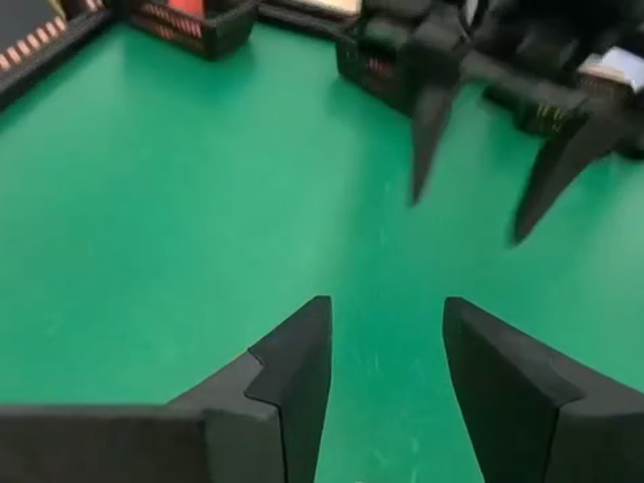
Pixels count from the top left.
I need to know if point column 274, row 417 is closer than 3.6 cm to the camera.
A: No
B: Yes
A
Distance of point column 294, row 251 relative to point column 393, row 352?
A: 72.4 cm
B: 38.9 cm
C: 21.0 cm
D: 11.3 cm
D
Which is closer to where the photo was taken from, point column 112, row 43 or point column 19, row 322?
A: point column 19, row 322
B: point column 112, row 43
A
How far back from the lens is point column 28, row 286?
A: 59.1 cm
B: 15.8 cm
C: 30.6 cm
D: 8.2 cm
C
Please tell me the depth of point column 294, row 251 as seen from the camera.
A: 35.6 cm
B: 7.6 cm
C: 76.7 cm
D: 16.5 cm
A
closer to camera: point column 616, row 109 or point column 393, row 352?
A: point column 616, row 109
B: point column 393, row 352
A
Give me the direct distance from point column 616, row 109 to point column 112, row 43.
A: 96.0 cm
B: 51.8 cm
B
